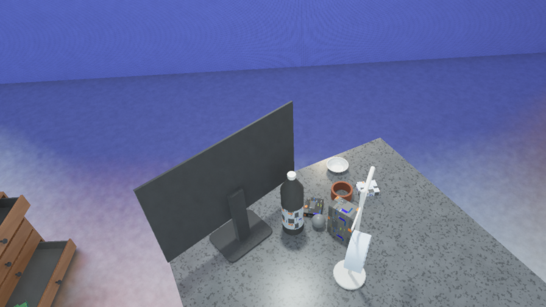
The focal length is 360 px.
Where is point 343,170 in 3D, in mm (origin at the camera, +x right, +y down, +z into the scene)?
(334, 79, 1706)

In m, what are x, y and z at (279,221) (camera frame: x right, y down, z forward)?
(0.027, 0.285, 1.522)

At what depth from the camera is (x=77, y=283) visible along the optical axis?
2236mm

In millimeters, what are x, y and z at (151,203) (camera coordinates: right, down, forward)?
(-356, 147, 1062)

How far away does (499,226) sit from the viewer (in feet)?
7.783

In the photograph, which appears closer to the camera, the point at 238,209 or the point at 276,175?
the point at 238,209

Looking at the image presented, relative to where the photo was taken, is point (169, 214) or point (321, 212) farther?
point (321, 212)

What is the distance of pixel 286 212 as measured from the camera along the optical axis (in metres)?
1.376

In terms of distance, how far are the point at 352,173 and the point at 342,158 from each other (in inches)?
3.55

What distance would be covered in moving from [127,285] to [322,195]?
1.398 metres

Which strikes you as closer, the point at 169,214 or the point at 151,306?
the point at 169,214

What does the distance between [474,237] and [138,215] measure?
6.948 ft

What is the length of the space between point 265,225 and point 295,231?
13.0 centimetres

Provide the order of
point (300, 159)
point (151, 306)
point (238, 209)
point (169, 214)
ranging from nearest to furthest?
point (169, 214)
point (238, 209)
point (151, 306)
point (300, 159)

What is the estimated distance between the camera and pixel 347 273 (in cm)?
131.7

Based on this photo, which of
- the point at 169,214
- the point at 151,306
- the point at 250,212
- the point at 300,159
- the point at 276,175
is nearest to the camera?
the point at 169,214

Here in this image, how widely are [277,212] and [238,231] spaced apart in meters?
0.225

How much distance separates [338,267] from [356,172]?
51.5 cm

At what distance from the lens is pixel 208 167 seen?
1151 millimetres

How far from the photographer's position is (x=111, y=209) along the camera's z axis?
266.2 cm

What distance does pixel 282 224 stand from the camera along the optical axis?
1476 millimetres

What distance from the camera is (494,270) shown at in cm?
130.9

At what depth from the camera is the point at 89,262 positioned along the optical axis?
92.24 inches
